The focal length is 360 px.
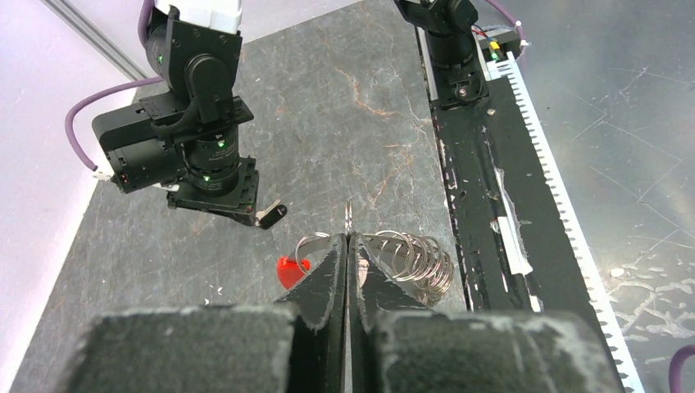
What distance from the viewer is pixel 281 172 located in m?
0.571

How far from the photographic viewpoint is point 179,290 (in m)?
0.525

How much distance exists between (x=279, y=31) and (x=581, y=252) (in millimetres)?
724

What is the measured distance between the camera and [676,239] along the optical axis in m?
0.340

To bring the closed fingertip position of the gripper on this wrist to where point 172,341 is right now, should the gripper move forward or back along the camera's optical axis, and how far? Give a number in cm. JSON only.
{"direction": "back", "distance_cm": 11.8}

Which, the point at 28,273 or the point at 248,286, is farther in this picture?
the point at 28,273

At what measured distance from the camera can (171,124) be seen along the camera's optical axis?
1.025 feet

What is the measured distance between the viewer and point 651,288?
32.8 centimetres

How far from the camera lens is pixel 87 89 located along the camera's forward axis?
0.798 metres

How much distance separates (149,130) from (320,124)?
318 millimetres

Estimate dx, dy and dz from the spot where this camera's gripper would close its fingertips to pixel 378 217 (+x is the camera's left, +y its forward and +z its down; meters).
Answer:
(-0.035, 0.321, 0.008)

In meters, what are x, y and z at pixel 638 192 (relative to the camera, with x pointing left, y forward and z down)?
(-0.303, 0.372, -0.005)

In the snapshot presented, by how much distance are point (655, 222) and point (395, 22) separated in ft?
1.706

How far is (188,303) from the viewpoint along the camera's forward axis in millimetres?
508

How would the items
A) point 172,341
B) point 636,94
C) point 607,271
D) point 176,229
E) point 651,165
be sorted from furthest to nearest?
point 176,229, point 636,94, point 651,165, point 607,271, point 172,341

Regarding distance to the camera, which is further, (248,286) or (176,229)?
(176,229)

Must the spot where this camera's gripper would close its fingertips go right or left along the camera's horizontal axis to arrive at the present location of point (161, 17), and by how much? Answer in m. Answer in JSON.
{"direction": "left", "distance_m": 0.157}

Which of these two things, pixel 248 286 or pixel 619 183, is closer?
pixel 619 183

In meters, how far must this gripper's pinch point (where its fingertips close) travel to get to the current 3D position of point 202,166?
0.263

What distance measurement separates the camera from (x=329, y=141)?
0.569m

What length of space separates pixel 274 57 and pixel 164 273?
47.4cm

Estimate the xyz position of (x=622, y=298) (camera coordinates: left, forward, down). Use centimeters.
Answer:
(-25.6, 33.2, 9.6)

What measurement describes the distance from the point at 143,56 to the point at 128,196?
1.380ft

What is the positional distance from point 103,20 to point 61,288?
0.601 m

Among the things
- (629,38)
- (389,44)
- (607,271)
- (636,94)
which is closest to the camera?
(607,271)

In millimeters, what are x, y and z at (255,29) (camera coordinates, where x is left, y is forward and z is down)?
(229, 823, -395)

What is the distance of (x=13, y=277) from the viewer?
1.985 feet
